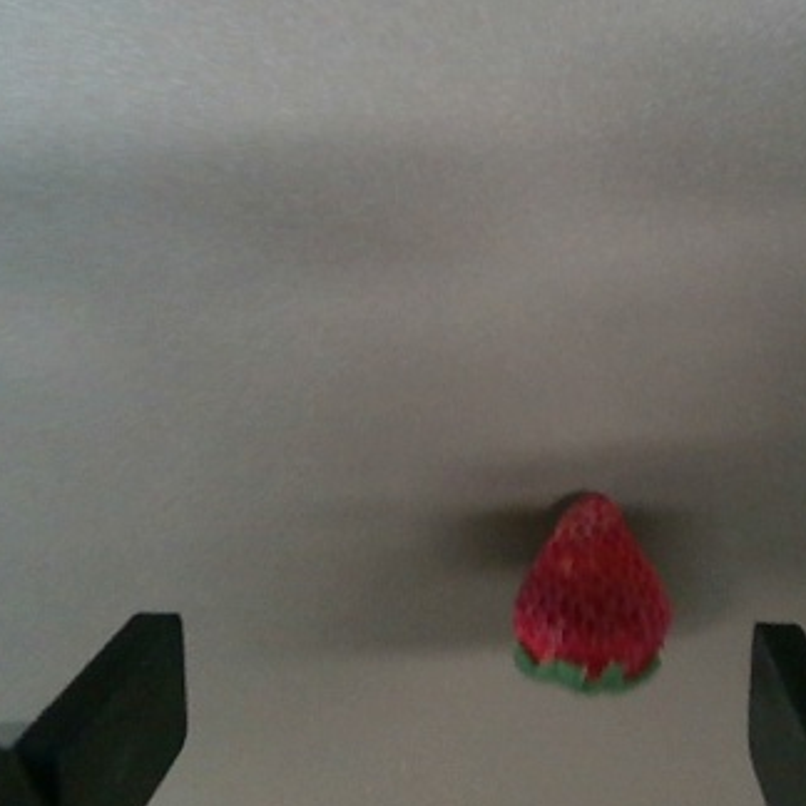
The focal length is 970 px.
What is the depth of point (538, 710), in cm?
21.6
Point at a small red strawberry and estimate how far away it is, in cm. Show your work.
Location: (590, 615)
Edges: (571, 684), (621, 515)
Size in the image = √((621 - 571)² + (684 - 515)²) = 176 px
True size ≈ 3.4 cm
Depth = focal length · true size / size in the image = 970 · 3.4 / 176 = 18.7 cm
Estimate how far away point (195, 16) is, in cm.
17.7
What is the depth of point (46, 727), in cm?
11.7
